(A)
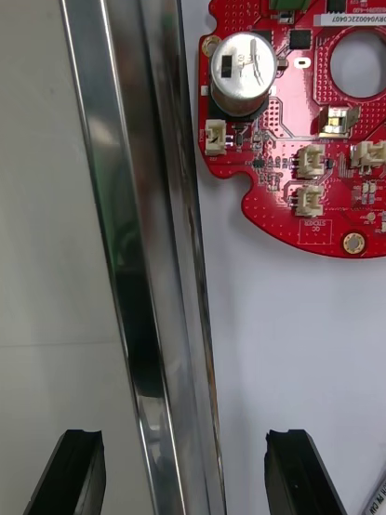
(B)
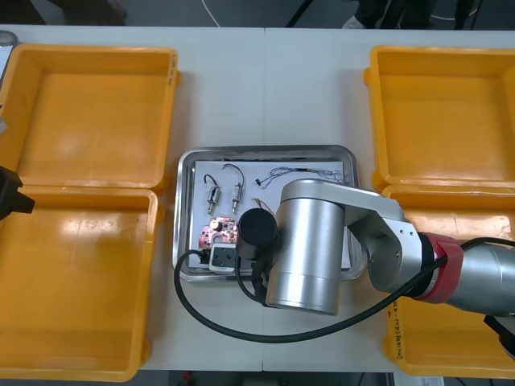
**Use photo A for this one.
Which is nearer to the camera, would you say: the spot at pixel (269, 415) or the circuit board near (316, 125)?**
The circuit board near (316, 125) is nearer.

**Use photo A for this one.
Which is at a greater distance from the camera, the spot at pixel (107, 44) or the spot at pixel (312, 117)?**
That would be the spot at pixel (312, 117).

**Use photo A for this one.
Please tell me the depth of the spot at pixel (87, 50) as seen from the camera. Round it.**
Approximately 8 cm.

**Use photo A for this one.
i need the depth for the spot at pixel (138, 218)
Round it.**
Looks like 9 cm.

